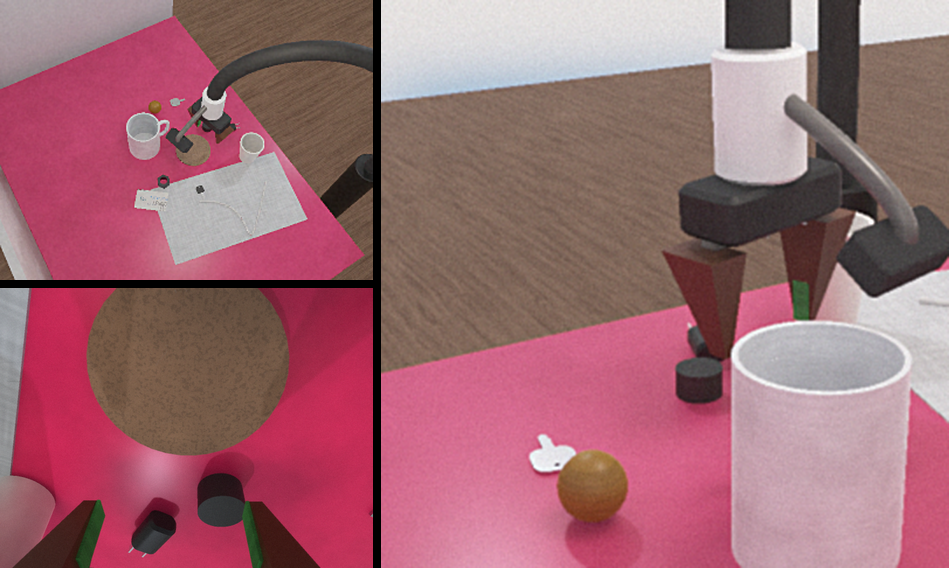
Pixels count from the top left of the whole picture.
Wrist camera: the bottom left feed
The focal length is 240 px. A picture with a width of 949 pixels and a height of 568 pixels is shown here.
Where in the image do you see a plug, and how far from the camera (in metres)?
(153, 533), 0.181 metres

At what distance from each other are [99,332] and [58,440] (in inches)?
3.11

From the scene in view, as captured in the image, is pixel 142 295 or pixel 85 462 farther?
pixel 85 462

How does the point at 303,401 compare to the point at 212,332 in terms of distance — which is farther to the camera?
the point at 303,401

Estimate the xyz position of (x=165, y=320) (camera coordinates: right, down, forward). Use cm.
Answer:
(-1.0, -4.8, 11.0)

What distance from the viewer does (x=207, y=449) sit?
152mm

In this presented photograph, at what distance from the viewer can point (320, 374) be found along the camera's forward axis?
4.96 inches

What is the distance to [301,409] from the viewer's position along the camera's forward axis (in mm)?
138

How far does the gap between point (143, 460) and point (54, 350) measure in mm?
83

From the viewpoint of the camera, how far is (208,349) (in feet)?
0.38

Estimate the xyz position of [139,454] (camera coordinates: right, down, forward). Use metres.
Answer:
(-0.031, 0.018, 0.162)

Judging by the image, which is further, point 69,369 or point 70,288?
point 69,369

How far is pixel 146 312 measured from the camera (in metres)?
0.11

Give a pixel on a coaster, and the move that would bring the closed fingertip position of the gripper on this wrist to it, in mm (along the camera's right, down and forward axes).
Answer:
(187, 365), offset (7, -71, -2)

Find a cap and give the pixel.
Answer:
[220, 500]

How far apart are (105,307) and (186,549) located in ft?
0.67

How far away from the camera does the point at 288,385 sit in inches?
5.13

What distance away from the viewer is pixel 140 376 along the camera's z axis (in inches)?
4.95

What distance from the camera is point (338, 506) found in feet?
0.60

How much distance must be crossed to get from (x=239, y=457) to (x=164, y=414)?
5.8 cm
